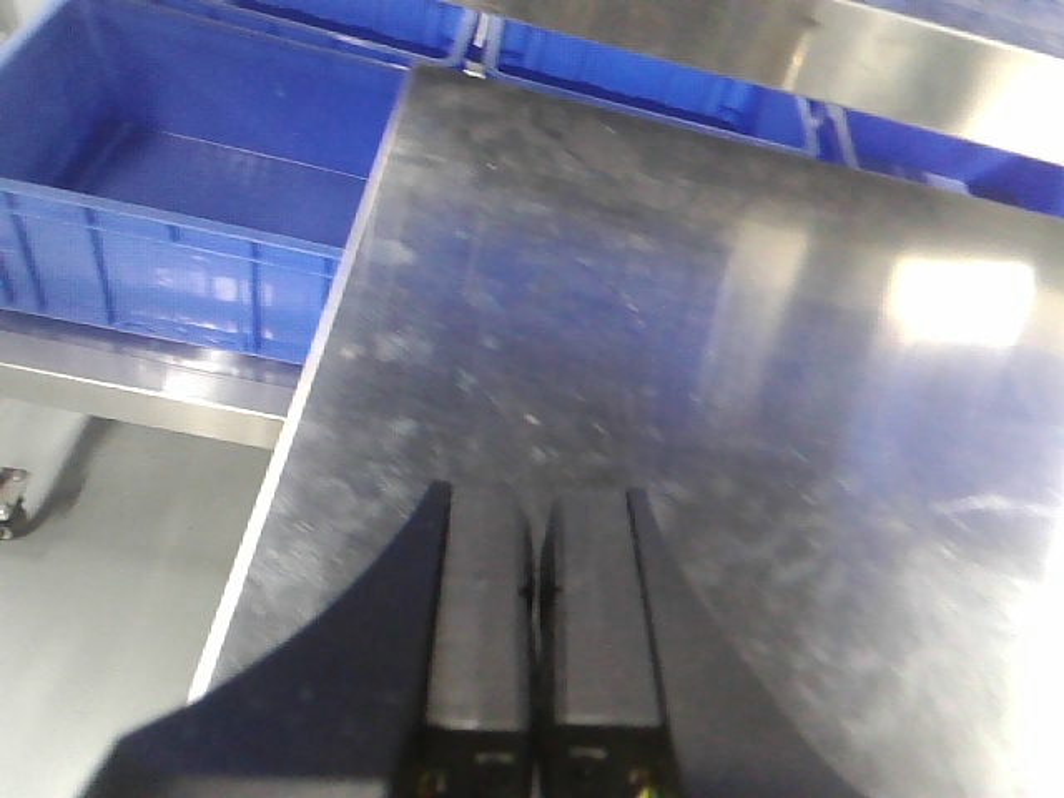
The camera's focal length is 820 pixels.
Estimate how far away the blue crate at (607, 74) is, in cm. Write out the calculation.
Actual size ≈ 42.2 cm
Edges: (486, 44), (811, 126)
Size in the image = sqrt((811 - 486)^2 + (126 - 44)^2) = 335 px
Depth = focal length * actual size / size in the image = 820 * 42.2 / 335 = 103.3 cm
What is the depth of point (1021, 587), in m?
0.345
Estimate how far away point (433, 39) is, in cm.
109.3
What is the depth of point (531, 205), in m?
0.438
